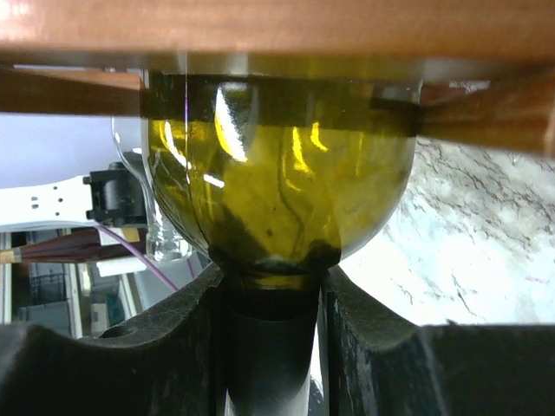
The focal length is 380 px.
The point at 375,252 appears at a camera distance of 281 mm.
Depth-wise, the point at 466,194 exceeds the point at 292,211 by 127 mm.
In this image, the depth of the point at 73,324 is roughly 2247 mm.
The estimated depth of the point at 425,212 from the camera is 240 mm.
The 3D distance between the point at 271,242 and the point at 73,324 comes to 2559 mm.
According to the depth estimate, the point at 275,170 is 84 mm from the camera.
